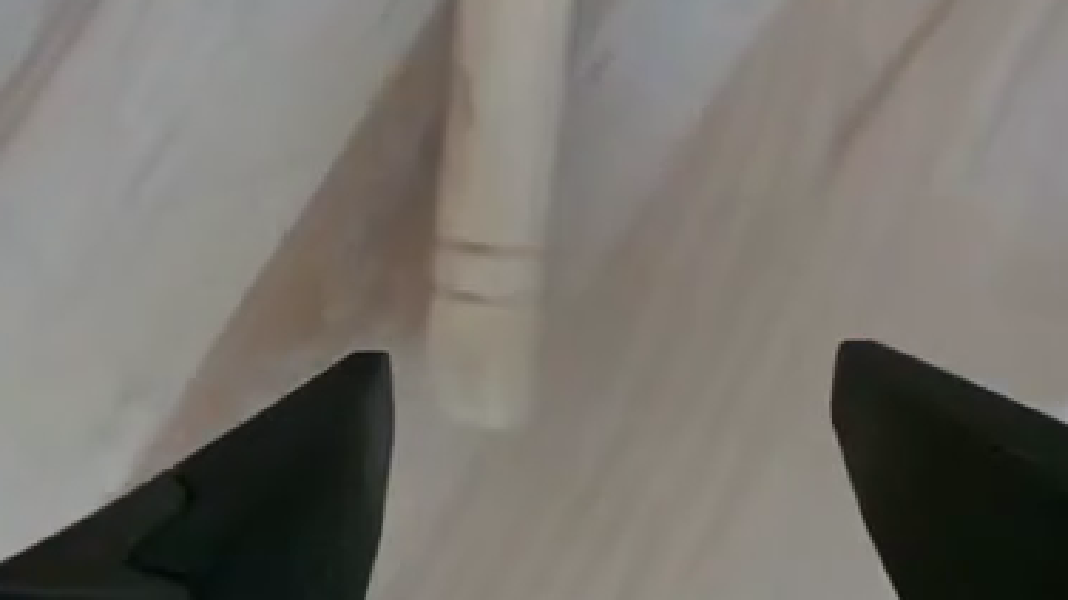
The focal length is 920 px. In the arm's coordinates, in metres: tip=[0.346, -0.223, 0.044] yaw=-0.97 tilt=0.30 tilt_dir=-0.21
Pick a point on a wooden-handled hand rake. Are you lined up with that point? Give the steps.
Wooden-handled hand rake: pixel (492, 123)
Where the gripper would land: (542, 314)
Offset right in the image ≈ -0.008 m
Offset up in the image ≈ 0.029 m
Image right, in the arm's axes = (cos(yaw), sin(yaw)) = (cos(-0.97), sin(-0.97)) = (0.565, -0.825)
Image up, in the arm's axes = (-sin(yaw), cos(yaw)) = (0.825, 0.565)
Move = offset right × image right + offset up × image up = -0.008 × (0.565, -0.825) + 0.029 × (0.825, 0.565) = (0.019, 0.023) m
New position = tip + move = (0.346, -0.223) + (0.019, 0.023) = (0.365, -0.200) m
Length of the move = √(0.019² + 0.023²) = 0.030 m
Lined up (within 0.02 m)? 0.030 ≥ 0.02, so no
